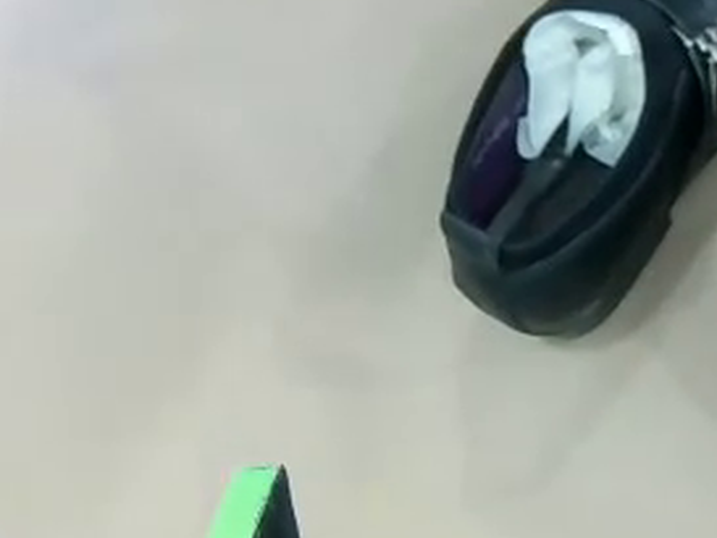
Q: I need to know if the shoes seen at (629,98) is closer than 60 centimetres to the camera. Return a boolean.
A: True
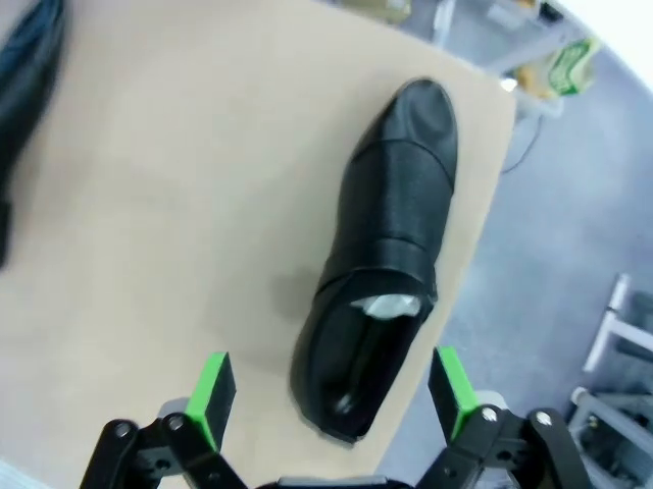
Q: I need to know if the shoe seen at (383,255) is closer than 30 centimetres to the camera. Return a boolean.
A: True
